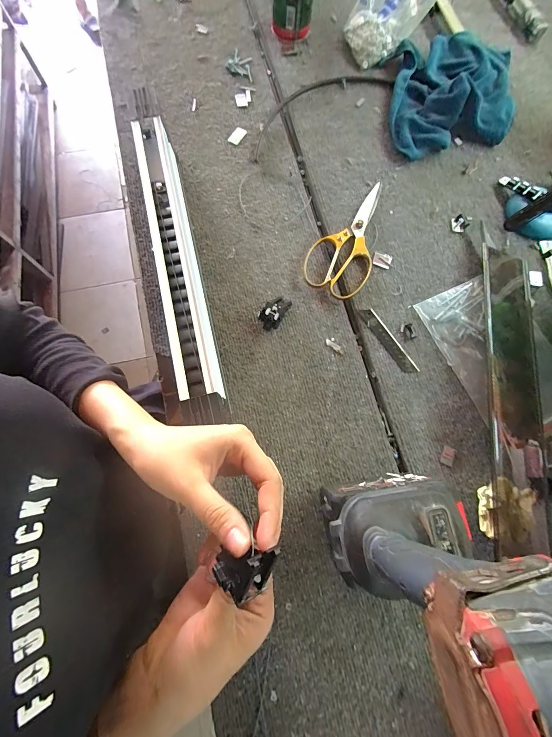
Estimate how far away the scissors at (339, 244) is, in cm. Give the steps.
Edges: (303, 265), (381, 189)
Real size parallel to the image plane ≈ 15.2 cm
Size in the image = √((381 - 303)² + (265 - 189)²) = 109 px
Focal length ≈ 310 px
Distance = focal length · real size / size in the image = 310 · 15.2 / 109 = 43.2 cm
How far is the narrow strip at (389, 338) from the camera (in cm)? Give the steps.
Edges: (363, 309), (413, 373)
Real size parallel to the image plane ≈ 10.5 cm
Size in the image = √((413 - 363)² + (373 - 309)²) = 81 px
Distance = focal length · real size / size in the image = 310 · 10.5 / 81 = 40.2 cm
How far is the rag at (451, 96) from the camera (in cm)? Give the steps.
Edges: (438, 34), (438, 152)
Real size parallel to the image plane ≈ 18.2 cm
Size in the image = 152 - 34 = 118 px
Distance = focal length · real size / size in the image = 310 · 18.2 / 118 = 47.8 cm
